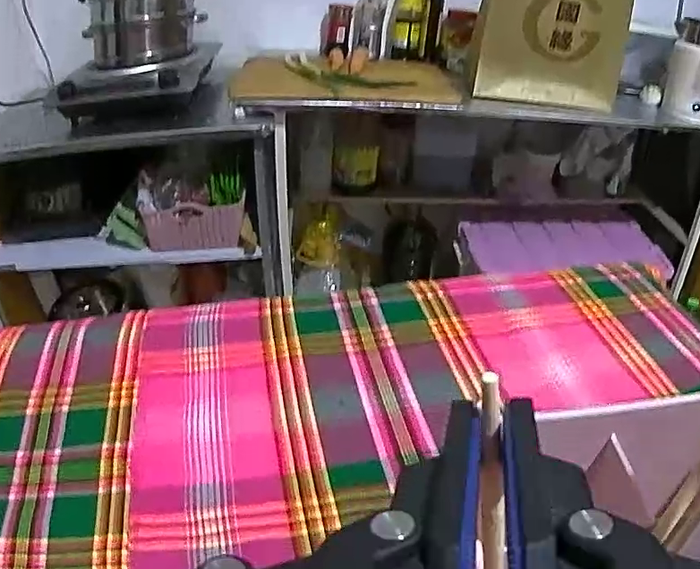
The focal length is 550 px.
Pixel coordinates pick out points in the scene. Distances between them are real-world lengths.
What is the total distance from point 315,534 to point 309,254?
1.066m

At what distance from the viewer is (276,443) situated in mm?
363

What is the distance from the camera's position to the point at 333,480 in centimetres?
33.8

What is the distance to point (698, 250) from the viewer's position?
1.305m

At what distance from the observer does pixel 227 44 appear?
1298 millimetres

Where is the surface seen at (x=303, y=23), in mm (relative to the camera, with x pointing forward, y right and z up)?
(1285, -145, 649)

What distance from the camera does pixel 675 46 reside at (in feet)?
3.203

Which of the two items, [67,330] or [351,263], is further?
[351,263]

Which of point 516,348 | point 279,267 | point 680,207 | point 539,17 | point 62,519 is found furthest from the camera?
point 680,207

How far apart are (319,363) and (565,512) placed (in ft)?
1.158

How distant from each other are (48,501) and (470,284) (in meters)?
0.412

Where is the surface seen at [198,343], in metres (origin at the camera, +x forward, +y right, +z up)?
(0.446, -0.128, -0.048)

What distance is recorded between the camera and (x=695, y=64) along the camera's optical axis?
0.939 metres

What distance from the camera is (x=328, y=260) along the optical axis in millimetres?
1335

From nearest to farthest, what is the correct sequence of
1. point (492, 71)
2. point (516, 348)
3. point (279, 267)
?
point (516, 348) → point (492, 71) → point (279, 267)

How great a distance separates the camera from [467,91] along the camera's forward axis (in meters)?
1.043

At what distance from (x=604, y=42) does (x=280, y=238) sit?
0.754 m

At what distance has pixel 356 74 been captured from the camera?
1.046 metres

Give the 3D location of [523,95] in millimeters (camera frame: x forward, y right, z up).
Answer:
(994, 327, 373)

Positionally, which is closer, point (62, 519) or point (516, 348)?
point (62, 519)

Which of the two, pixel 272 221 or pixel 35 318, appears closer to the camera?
pixel 272 221

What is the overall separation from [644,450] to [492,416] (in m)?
0.145

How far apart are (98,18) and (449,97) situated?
0.749m
